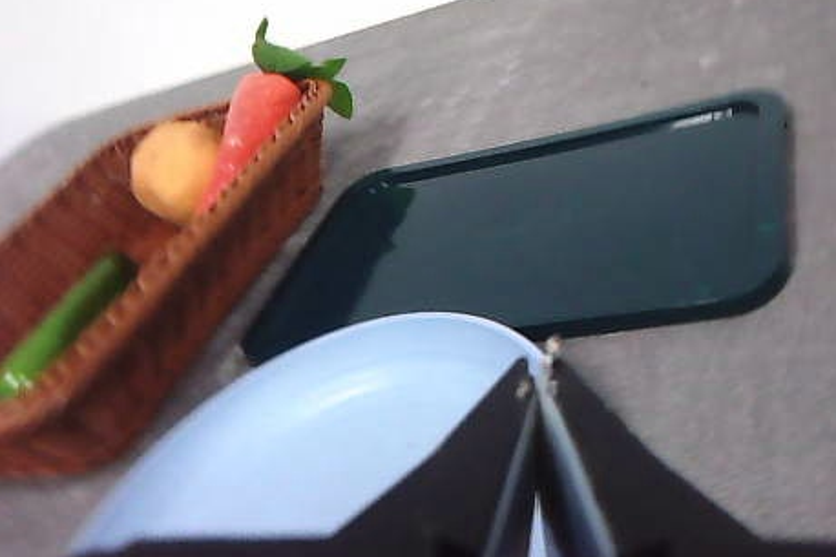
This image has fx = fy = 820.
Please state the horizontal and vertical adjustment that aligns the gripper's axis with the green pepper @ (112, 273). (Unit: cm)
24.3 centimeters to the left, then 12.7 centimeters down.
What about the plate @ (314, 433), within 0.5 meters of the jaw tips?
Yes.
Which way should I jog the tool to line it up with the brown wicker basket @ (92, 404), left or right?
Left.
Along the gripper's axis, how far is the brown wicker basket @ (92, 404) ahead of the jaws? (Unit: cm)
About 19.4 centimeters.
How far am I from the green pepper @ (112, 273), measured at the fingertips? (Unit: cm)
About 42.5 centimeters.
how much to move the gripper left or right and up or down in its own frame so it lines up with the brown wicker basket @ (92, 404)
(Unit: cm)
18.9 centimeters to the left, then 12.7 centimeters down.
